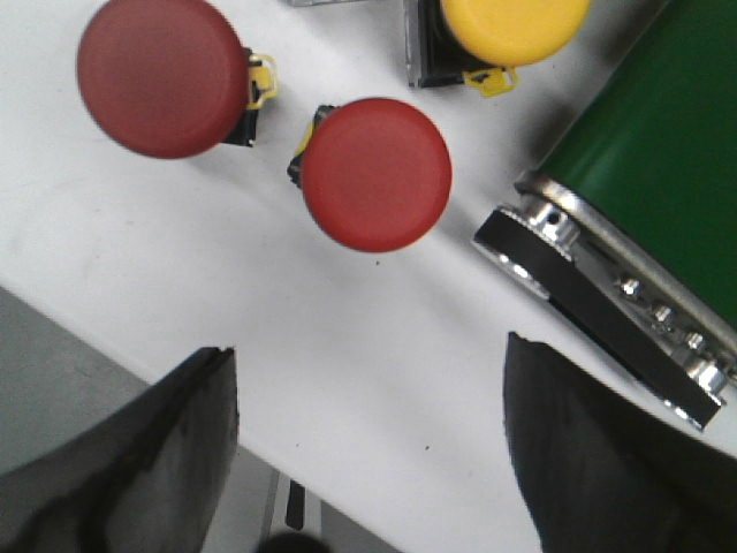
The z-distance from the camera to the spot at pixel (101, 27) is 13 centimetres.
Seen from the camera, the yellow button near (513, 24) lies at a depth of 14 centimetres.
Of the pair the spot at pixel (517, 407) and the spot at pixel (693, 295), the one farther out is the spot at pixel (693, 295).
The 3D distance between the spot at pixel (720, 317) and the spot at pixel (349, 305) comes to 12 centimetres.
